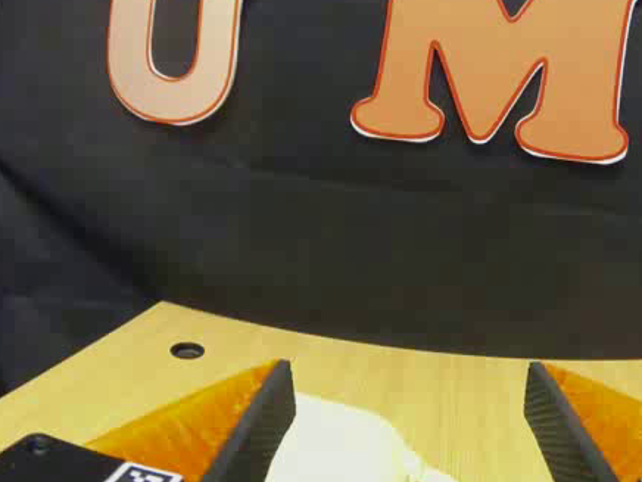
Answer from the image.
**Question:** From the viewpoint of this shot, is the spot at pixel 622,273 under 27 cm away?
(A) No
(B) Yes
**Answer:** A

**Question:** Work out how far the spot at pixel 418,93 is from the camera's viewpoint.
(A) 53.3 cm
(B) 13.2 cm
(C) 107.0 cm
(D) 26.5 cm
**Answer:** A

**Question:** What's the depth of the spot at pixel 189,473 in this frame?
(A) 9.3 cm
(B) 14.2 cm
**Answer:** A

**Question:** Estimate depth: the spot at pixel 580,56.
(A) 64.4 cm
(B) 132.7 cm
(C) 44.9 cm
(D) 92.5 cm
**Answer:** C

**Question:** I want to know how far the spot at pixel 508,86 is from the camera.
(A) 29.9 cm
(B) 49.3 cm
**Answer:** B

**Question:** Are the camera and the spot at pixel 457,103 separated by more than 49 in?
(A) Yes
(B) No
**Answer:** B

